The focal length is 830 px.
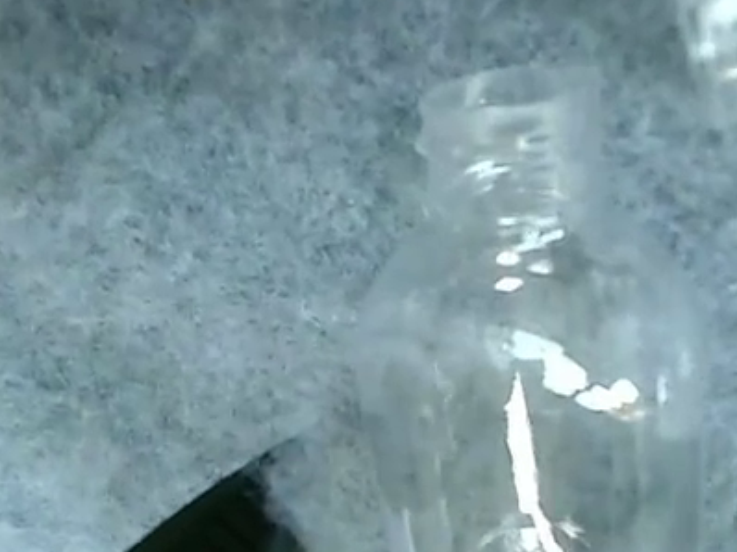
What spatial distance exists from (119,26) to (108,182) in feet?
0.075

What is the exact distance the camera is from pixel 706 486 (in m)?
0.129

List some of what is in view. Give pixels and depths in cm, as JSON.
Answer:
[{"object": "carpet", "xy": [36, 262], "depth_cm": 13.2}, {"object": "bottle", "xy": [534, 373], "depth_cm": 12.2}]

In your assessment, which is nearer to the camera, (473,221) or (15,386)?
(473,221)

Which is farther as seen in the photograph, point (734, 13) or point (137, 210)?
point (137, 210)

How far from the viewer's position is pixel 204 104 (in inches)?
4.51

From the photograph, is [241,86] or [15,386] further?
[15,386]

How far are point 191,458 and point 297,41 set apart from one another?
0.077m

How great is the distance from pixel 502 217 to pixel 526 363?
0.073 ft

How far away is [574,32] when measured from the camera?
0.336ft

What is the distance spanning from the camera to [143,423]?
0.478 ft

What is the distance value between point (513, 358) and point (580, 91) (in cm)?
3.9

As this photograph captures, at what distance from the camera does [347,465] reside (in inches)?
5.61

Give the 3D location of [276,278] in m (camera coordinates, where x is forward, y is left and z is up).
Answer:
(0.126, 0.014, 0.000)

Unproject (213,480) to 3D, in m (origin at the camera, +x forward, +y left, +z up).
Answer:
(0.150, 0.028, -0.037)

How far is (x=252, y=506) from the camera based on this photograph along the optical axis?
4.49 inches

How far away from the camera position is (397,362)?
0.130 m

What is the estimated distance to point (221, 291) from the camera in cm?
12.9
